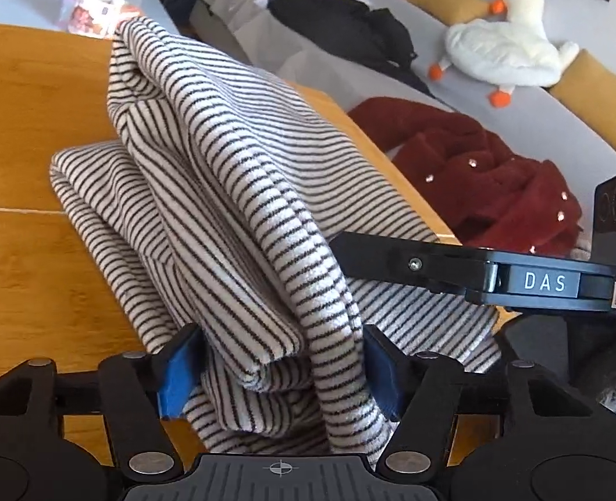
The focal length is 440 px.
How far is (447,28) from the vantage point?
1547 millimetres

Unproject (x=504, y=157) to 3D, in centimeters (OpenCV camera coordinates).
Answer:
(46.7, -21.2, 94.1)

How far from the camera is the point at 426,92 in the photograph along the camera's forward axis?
1.501 m

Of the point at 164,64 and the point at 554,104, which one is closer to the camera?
the point at 164,64

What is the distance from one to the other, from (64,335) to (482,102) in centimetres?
156.6

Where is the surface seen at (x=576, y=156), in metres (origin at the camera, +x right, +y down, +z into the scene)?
(0.872, -0.289, 1.195)

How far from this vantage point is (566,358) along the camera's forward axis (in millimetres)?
190

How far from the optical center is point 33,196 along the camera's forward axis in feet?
0.601

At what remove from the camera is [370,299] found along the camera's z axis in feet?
0.573

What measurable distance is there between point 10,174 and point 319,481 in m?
0.212

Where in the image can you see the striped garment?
(220, 173)

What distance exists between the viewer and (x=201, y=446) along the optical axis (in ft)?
0.448

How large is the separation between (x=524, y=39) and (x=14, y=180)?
5.640ft

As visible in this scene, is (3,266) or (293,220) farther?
(3,266)

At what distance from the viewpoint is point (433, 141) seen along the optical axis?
34.42 inches

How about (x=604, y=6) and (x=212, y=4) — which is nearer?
(x=604, y=6)

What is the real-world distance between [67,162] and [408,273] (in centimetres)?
14.1

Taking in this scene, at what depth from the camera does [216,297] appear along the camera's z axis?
4.60 inches
